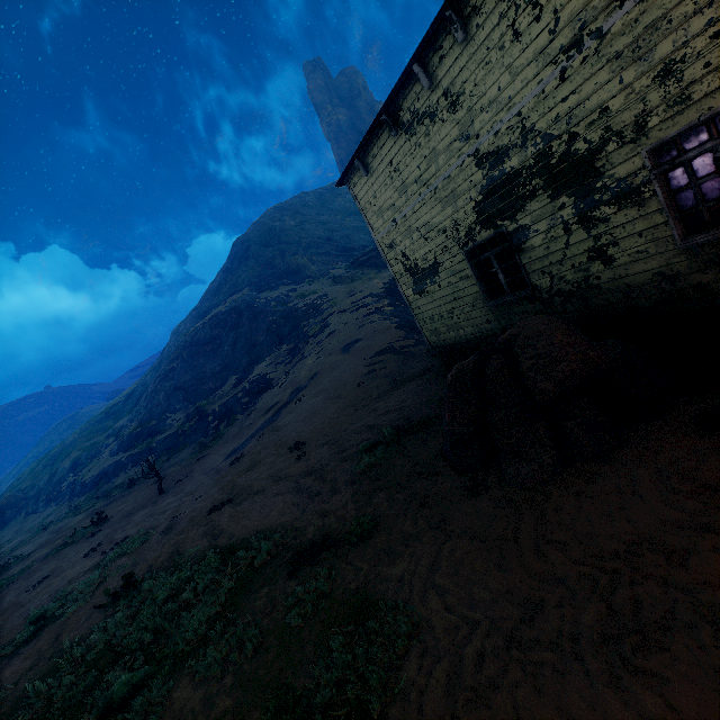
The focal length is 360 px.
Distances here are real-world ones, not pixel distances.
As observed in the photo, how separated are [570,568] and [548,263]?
18.3 feet

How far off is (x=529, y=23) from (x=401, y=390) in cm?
996

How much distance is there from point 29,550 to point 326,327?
70.3ft

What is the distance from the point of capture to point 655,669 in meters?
2.58

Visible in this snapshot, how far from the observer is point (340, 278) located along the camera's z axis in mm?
34594

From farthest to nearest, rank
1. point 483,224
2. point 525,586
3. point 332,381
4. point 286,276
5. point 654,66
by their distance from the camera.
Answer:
point 286,276 → point 332,381 → point 483,224 → point 654,66 → point 525,586

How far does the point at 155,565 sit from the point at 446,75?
41.7 feet

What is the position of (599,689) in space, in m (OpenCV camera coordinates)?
(1.75, 2.40, 2.63)

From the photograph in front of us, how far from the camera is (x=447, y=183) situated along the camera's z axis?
8.23m

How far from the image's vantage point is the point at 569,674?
2.80m

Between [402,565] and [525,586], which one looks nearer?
[525,586]

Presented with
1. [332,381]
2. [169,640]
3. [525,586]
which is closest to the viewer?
[525,586]

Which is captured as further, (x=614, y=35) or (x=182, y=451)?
(x=182, y=451)

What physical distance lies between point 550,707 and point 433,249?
8.94 metres

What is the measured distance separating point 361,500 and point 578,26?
8.25 meters

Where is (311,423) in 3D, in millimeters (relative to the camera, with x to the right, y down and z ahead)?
(-1947, 2528, 14320)

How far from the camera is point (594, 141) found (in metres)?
5.53

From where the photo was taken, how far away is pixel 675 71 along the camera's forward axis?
177 inches

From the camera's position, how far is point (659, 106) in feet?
15.6

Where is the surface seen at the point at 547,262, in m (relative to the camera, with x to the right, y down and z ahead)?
(3.72, -1.93, 7.15)

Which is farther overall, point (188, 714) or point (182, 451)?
point (182, 451)

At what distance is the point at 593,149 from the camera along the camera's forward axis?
561cm

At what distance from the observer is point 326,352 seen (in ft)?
71.8
